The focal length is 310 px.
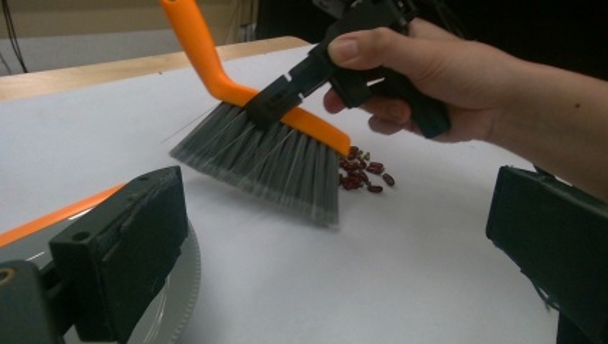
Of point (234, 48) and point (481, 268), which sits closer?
point (481, 268)

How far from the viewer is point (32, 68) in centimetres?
124.3

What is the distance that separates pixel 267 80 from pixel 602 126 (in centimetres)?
38.2

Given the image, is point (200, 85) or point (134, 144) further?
point (200, 85)

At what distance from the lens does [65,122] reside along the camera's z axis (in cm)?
30.3

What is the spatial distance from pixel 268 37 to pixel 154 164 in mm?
1417

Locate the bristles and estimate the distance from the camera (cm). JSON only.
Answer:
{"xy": [274, 161], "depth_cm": 23.9}

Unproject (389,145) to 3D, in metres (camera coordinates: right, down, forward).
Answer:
(0.107, -0.033, 0.391)

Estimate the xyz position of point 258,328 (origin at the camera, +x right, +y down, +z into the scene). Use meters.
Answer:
(-0.028, 0.096, 0.189)

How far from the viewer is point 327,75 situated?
0.215 m

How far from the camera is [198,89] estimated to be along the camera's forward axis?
40.6cm

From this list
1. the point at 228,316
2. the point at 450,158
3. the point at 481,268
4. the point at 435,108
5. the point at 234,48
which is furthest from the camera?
the point at 234,48

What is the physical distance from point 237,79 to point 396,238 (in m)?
0.321

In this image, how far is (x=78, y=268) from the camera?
0.186 feet

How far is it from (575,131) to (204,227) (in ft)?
0.878

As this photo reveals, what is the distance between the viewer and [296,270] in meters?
0.226

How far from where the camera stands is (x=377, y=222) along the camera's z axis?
281 mm

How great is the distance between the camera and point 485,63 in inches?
7.75
